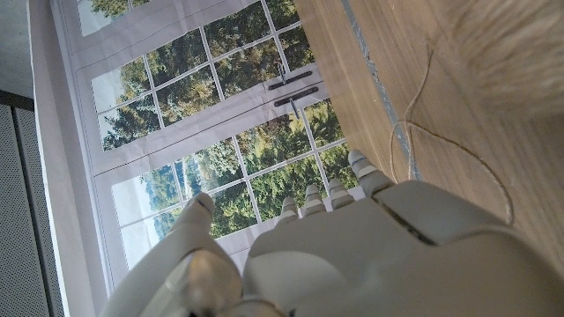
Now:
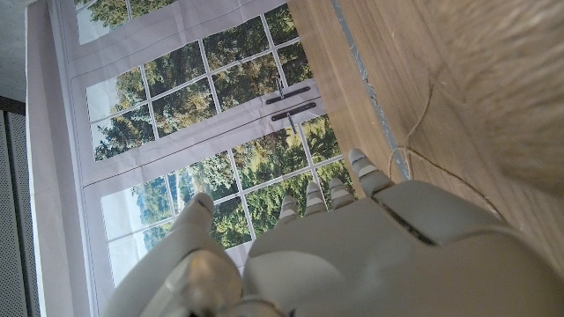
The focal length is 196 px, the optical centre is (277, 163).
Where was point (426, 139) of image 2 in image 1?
[426, 109]
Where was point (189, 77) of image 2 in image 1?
[191, 66]
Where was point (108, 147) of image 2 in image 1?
[116, 137]
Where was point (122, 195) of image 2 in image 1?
[132, 182]
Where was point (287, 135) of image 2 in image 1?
[290, 120]
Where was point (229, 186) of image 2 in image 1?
[234, 172]
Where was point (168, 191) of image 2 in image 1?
[176, 178]
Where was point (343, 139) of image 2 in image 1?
[345, 123]
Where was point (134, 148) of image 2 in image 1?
[140, 137]
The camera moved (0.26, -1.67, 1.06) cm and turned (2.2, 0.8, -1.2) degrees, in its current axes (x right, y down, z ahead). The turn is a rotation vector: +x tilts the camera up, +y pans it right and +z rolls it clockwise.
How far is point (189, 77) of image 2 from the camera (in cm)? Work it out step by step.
Match in image 1: (191, 66)
Lens distortion: small, but non-square pixels can throw off triangulation
Depth ~ 58.3 cm
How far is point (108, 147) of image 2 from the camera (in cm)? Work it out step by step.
Match in image 1: (116, 137)
Lens distortion: small
Corrected for the turn = (116, 137) rotated by (-2.2, -0.8, 1.2) degrees = (113, 141)
Parallax in y = 141 - 147 = -6 px, too small to triangulate
Depth ~ 58.7 cm
